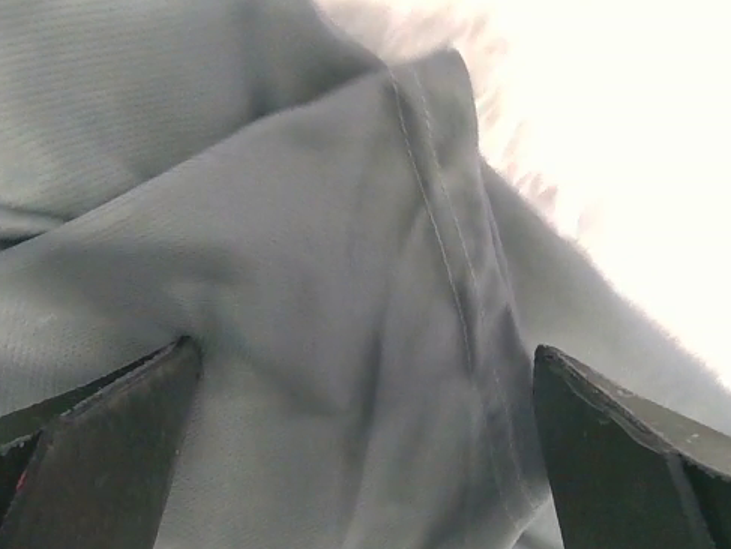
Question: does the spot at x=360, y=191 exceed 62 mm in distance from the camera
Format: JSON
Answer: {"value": true}

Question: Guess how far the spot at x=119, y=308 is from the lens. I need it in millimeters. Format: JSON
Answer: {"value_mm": 136}

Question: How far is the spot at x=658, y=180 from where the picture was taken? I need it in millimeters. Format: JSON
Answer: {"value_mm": 196}

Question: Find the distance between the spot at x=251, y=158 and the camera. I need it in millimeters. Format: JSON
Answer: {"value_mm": 137}

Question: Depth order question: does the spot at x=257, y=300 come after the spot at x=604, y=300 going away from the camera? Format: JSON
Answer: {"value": false}

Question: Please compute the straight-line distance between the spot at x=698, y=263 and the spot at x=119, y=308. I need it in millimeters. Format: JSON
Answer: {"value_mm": 198}

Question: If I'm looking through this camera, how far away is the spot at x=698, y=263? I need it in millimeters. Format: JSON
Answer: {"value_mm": 214}

